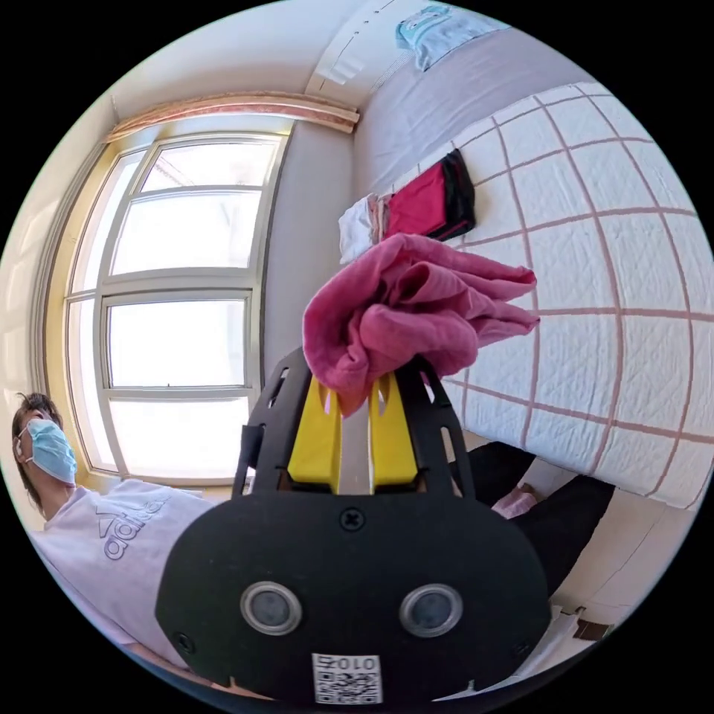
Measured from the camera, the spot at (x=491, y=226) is 0.39 meters away.
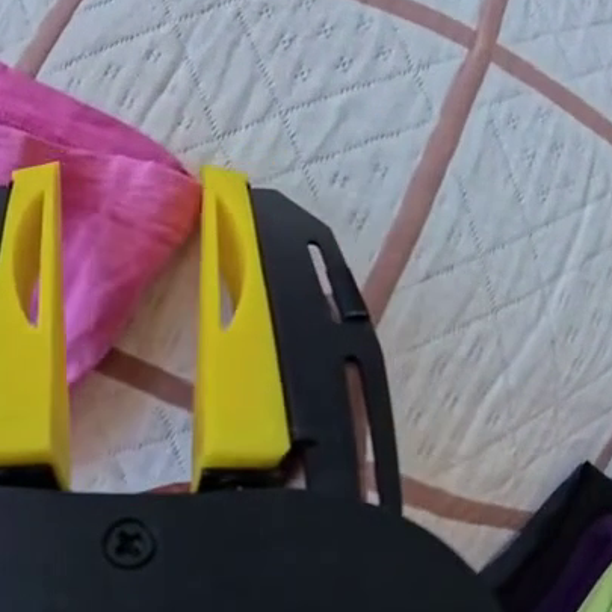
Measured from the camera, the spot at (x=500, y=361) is 0.19 meters away.
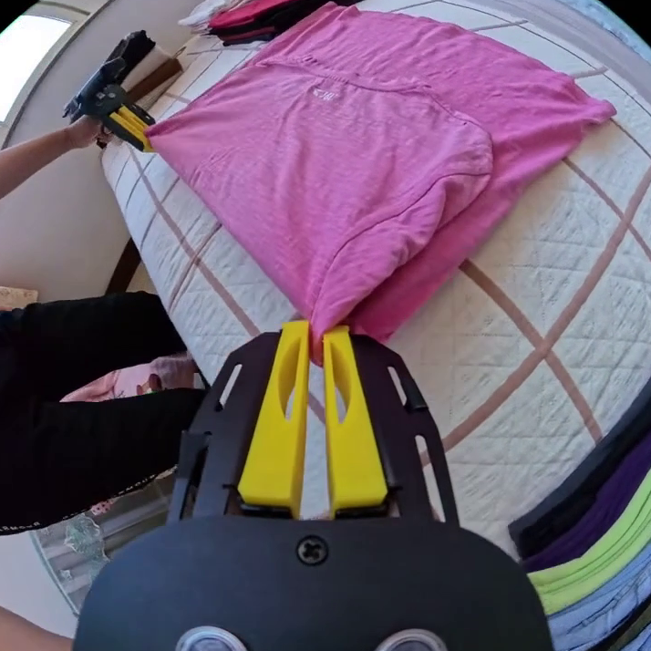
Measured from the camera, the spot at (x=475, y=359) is 0.19 meters away.
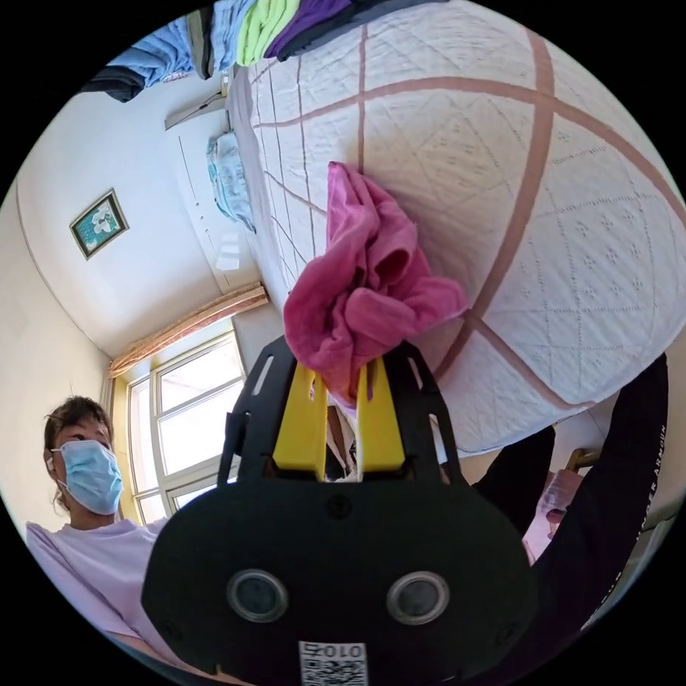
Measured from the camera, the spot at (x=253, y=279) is 2.38 meters away.
